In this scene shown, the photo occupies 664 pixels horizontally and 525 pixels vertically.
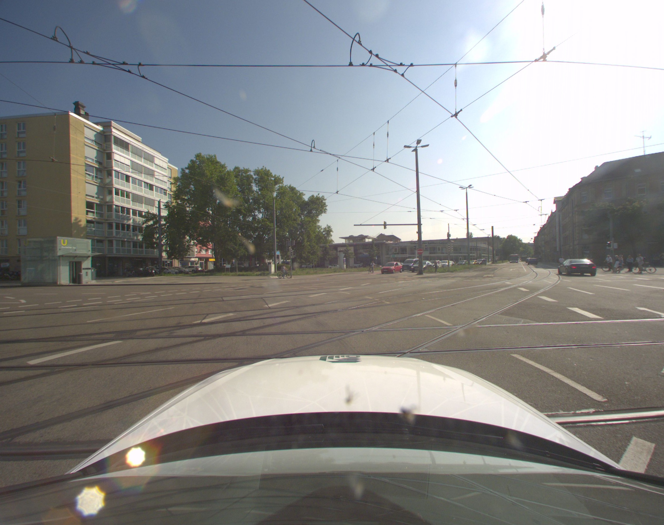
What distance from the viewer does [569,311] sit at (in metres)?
6.90

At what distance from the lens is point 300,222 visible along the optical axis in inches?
1985

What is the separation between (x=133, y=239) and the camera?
1659 inches

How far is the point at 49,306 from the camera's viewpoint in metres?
10.1

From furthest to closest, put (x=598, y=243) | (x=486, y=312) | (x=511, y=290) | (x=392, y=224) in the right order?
(x=598, y=243) → (x=392, y=224) → (x=511, y=290) → (x=486, y=312)

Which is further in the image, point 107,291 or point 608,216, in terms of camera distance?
point 608,216

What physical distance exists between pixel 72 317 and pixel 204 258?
62.3 metres

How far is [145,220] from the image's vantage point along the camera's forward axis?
127 feet

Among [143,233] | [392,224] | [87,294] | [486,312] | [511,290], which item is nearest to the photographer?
[486,312]

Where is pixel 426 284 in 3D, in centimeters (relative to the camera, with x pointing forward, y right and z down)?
(1549, 558, 144)

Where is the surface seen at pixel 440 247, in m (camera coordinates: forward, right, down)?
(78.44, 32.66, -4.32)

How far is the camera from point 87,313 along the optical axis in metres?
8.22

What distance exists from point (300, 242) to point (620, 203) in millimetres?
59120

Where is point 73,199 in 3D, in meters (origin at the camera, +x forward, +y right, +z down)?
(34.56, -36.62, -8.44)

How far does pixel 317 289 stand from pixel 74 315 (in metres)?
9.70

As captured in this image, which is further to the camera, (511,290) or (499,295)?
(511,290)

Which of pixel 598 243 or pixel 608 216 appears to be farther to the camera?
pixel 598 243

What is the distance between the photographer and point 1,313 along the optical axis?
8640 mm

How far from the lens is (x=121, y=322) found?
6.77 meters

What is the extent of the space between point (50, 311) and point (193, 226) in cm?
3636

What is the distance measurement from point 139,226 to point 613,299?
2223 inches

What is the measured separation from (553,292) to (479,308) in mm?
5692

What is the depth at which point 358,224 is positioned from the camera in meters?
30.7
